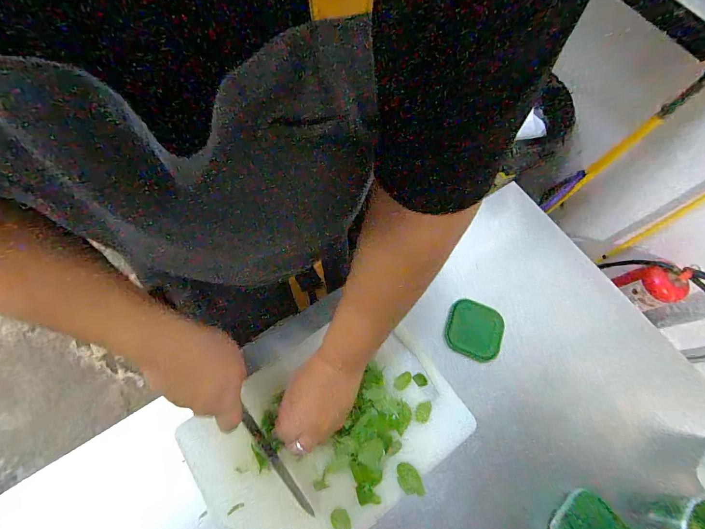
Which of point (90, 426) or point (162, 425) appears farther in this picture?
point (90, 426)

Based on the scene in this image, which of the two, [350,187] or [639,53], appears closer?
[350,187]

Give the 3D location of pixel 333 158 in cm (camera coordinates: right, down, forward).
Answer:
(-1.7, -9.6, 31.7)

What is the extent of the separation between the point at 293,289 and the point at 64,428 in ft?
3.667

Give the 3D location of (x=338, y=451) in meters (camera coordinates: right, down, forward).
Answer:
(-0.019, 0.247, 0.476)

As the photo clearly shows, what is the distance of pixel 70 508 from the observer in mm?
447

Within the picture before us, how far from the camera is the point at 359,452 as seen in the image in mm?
474

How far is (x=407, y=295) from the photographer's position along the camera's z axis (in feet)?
1.255

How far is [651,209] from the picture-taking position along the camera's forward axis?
116.5cm

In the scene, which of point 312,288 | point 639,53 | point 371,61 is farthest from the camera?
point 639,53

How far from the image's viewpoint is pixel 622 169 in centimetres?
125.5

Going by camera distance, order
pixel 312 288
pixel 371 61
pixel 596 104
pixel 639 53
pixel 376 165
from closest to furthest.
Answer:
pixel 371 61 → pixel 376 165 → pixel 312 288 → pixel 639 53 → pixel 596 104

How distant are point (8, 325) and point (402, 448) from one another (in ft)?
4.406

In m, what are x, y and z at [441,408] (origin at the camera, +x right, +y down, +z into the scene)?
(0.128, 0.205, 0.513)

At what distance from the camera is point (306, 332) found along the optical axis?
0.429 m

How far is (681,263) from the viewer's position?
108.0 cm

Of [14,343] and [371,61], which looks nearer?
[371,61]

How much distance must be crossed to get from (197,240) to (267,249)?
66mm

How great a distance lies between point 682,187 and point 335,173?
1.266 metres

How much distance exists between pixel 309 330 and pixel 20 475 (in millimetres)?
1133

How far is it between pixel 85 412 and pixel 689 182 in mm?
1941

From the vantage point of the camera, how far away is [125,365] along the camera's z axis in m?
1.201

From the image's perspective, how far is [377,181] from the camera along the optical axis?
1.039 ft
